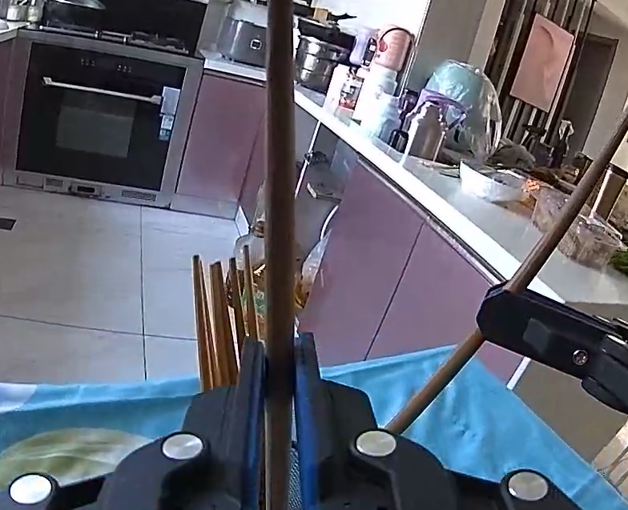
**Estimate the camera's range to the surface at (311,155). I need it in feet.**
around 5.9 ft

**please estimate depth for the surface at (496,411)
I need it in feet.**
around 1.8 ft

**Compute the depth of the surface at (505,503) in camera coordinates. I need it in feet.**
around 0.2 ft

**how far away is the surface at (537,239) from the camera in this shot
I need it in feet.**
around 3.2 ft

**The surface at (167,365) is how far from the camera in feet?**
around 4.9 ft

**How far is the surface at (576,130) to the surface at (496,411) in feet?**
around 14.3 ft

